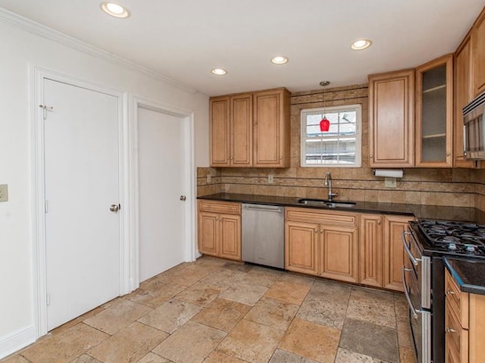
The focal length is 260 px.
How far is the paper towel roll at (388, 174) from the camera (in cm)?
299.4
